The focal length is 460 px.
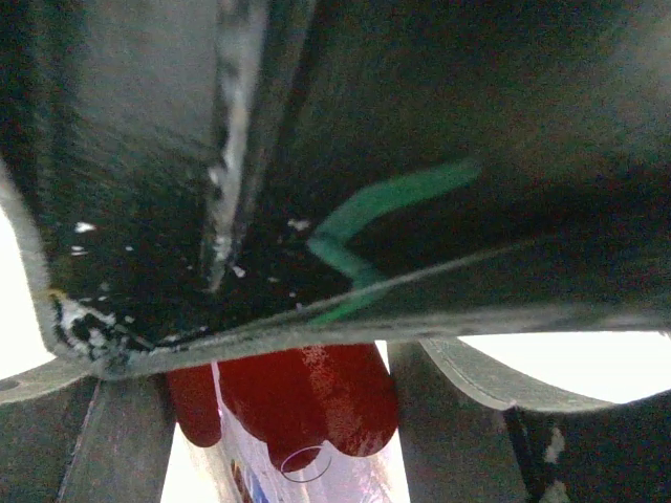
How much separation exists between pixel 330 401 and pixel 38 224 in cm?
7.2

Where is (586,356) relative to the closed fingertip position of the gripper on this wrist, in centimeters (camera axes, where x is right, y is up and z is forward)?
(22.3, -6.9, 24.1)

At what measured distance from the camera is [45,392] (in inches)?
2.64

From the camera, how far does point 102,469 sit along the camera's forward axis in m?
0.079

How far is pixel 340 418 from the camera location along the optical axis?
0.329ft

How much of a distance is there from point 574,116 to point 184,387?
9.7 centimetres

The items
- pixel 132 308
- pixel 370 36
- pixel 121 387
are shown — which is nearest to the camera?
pixel 370 36

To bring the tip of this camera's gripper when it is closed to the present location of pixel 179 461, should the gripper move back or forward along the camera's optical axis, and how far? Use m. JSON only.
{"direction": "forward", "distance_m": 0.083}

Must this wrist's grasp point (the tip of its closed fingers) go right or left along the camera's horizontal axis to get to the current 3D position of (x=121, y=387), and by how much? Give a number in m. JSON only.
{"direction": "left", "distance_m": 0.027}

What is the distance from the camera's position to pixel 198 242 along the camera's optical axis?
1.84 inches

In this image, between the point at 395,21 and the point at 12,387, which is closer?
the point at 395,21

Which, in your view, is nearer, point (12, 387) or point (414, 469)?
point (12, 387)

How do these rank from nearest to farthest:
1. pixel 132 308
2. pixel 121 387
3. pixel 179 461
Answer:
pixel 132 308 → pixel 121 387 → pixel 179 461

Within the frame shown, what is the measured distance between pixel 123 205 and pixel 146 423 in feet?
0.245

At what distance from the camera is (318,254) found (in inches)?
1.82

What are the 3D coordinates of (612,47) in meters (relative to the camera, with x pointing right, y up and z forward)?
(0.019, 0.014, 0.031)

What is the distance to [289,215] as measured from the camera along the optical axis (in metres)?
0.043

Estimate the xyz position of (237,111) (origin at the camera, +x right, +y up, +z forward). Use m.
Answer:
(-0.008, 0.011, 0.037)

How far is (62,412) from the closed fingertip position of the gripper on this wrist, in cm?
8.7

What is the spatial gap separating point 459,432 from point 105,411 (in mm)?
62

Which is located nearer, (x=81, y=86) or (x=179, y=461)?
(x=81, y=86)

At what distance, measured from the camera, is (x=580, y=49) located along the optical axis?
0.031m

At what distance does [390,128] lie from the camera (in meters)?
0.036

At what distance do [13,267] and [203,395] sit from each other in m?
0.157

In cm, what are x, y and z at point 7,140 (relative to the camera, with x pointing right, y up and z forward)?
(-3.0, 1.0, 4.0)

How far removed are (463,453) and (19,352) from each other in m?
0.213

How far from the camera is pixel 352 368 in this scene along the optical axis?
105mm
